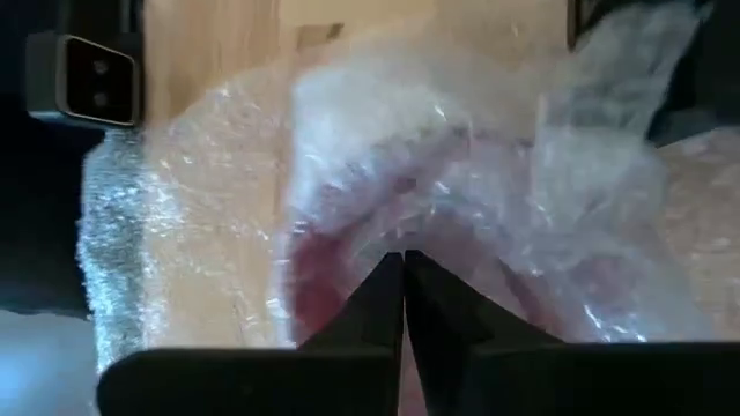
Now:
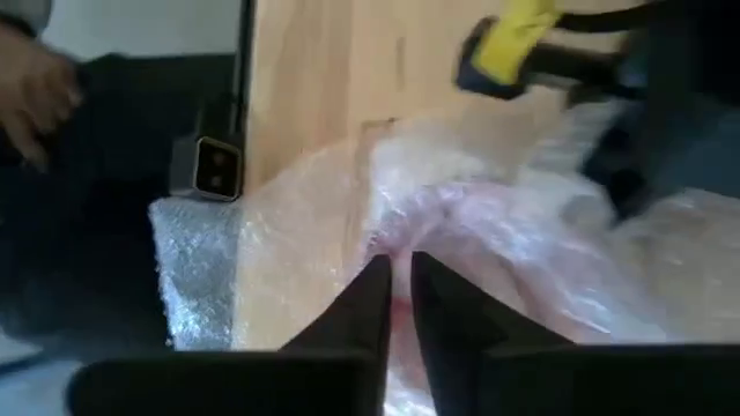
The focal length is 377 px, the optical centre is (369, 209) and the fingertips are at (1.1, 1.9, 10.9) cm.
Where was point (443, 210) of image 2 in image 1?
[405, 180]
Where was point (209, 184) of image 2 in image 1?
[90, 104]
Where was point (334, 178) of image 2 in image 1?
[260, 114]
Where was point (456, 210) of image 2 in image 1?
[425, 180]
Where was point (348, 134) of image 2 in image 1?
[280, 46]
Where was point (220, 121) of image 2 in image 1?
[105, 17]
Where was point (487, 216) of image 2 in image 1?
[476, 194]
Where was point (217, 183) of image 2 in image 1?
[102, 102]
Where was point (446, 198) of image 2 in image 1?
[411, 162]
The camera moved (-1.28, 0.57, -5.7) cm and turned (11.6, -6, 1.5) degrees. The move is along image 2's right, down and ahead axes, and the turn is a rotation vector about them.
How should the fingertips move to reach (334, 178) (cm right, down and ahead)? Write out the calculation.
In image 1: (260, 114)
Lens distortion: small
With the camera's turn undone = (260, 114) rotated by (-11.6, 6, -1.5) degrees = (303, 196)
Shift in x = 303 - 334 = -31 px
Pixels from centre = 303 - 369 = -66 px
Depth = (focal length * move right - pixels from centre * move ahead) / shift = (377 * (-1.28) - (-66) * (-5.7)) / (-31) = (-482.56 - 376.2) / (-31) = -858.76 / (-31) = 27.7 cm
Right of the camera = (x - centre x) * depth / focal length = (334 - 369) * 27.7 / 377 = -2.6 cm
Down from the camera = (y - centre y) * depth / focal length = (178 - 209) * 27.7 / 377 = -2.3 cm
Offset = (right, down, depth) - fingertips = (-2.6, -2.3, 27.7) - (1.1, 1.9, 10.9) = (-3.7, -4.2, 16.8) cm
Would the fingertips close on that exact spot? no
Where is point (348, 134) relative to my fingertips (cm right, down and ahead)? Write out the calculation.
In image 1: (280, 46)
Lens distortion: small
With the camera's turn undone = (280, 46) rotated by (-11.6, 6, -1.5) degrees = (322, 134)
Shift in x = 322 - 348 = -26 px
Pixels from centre = 322 - 369 = -47 px
Depth = (focal length * move right - pixels from centre * move ahead) / shift = (377 * (-1.28) - (-47) * (-5.7)) / (-26) = (-482.56 - 267.9) / (-26) = -750.46 / (-26) = 28.9 cm
Right of the camera = (x - centre x) * depth / focal length = (348 - 369) * 28.9 / 377 = -1.6 cm
Down from the camera = (y - centre y) * depth / focal length = (134 - 209) * 28.9 / 377 = -5.7 cm
Offset = (right, down, depth) - fingertips = (-1.6, -5.7, 28.9) - (1.1, 1.9, 10.9) = (-2.7, -7.6, 18.0) cm
Would the fingertips close on that exact spot? no
